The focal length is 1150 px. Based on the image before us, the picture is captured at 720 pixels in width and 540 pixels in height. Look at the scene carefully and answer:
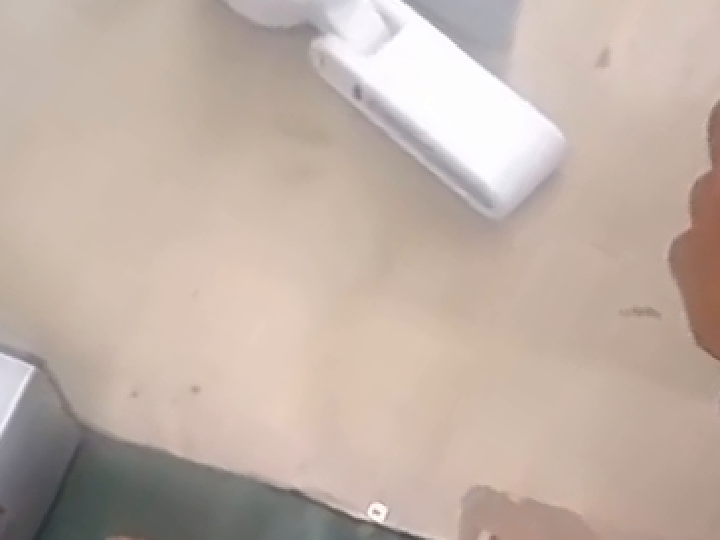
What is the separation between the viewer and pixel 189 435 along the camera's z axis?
15.91 inches

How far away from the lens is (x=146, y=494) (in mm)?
395

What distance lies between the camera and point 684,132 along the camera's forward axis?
46.2 cm

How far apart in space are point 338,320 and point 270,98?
100 mm

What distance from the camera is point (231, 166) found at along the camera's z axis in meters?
0.450

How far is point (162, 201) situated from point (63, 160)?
1.72 inches

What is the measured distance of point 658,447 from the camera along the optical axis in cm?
41.1

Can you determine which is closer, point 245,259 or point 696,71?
point 245,259

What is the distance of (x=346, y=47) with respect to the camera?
0.445m

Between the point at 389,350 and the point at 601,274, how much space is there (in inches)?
3.46

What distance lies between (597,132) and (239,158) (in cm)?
14.2

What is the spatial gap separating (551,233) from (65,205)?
0.186 metres

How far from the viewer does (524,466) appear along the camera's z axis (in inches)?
15.92

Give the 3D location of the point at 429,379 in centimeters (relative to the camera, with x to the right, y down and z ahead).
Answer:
(2.5, 4.0, 41.6)

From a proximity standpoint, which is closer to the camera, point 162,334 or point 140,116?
point 162,334

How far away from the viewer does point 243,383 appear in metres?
0.412

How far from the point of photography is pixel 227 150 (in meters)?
0.453

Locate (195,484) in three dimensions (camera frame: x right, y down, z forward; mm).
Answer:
(-57, 75, 397)

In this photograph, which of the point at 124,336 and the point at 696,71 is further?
the point at 696,71

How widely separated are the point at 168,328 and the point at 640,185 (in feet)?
0.626

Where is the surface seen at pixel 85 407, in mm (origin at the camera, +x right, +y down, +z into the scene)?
(-97, 49, 406)
